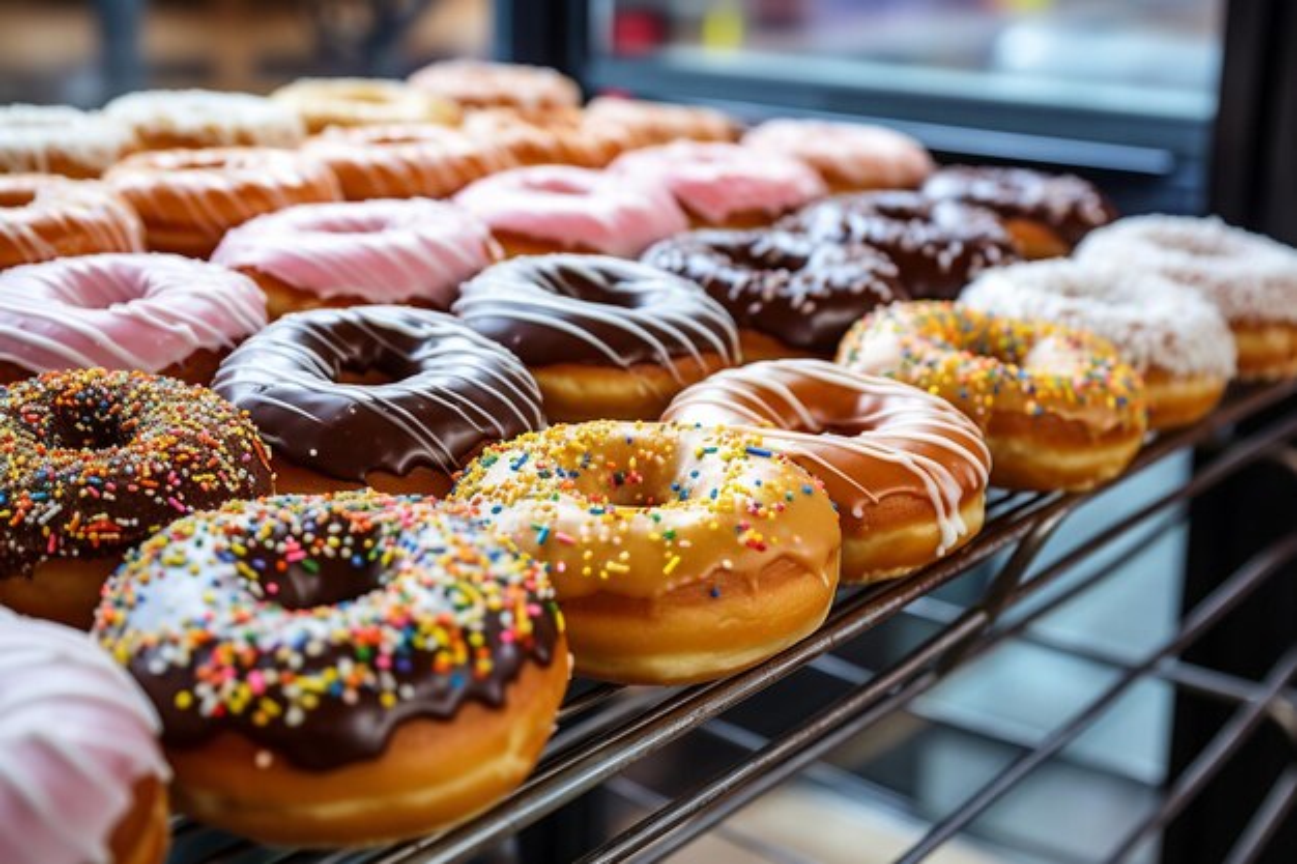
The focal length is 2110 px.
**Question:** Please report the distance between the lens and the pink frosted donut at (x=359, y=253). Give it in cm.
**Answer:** 66.3 cm

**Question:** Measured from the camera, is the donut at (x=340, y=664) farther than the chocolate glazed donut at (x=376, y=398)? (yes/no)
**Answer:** No

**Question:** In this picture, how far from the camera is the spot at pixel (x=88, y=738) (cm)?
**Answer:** 42.0 cm

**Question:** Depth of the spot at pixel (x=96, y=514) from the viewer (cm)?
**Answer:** 49.8 cm

